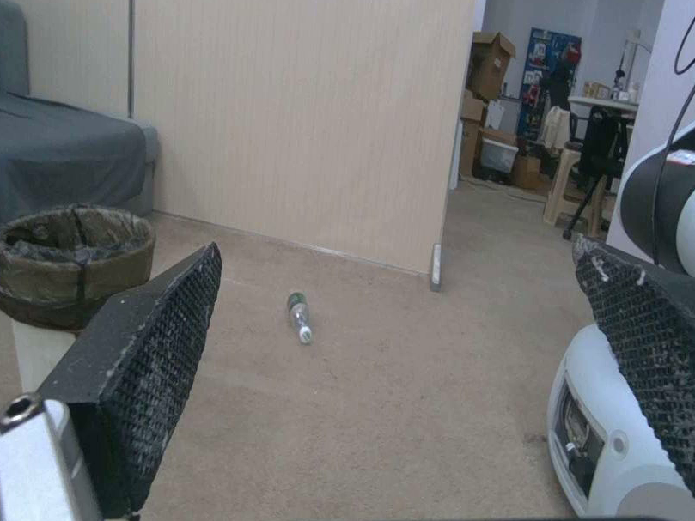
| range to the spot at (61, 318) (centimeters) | 69.0 |
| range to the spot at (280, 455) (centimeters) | 76.5 |
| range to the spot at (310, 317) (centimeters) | 121.6 |
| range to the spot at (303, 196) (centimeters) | 167.1 |
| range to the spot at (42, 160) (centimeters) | 112.2 |
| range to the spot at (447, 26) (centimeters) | 142.1 |
